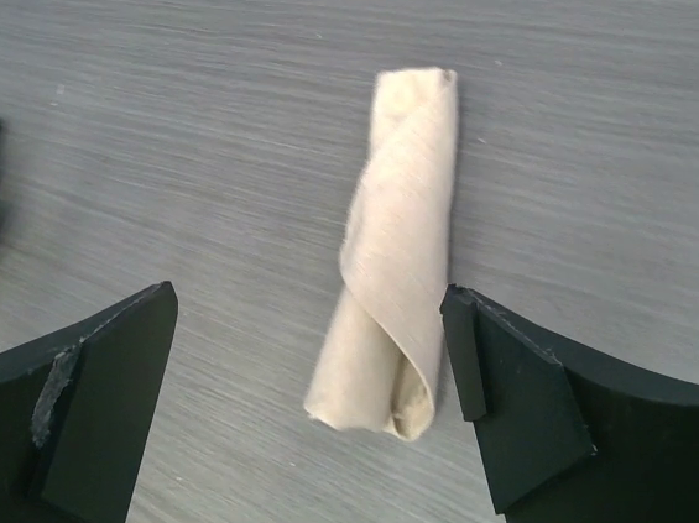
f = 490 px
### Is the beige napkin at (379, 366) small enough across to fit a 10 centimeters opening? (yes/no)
Yes

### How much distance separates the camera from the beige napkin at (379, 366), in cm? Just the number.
29.7

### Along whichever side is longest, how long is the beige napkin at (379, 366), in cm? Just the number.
24.8

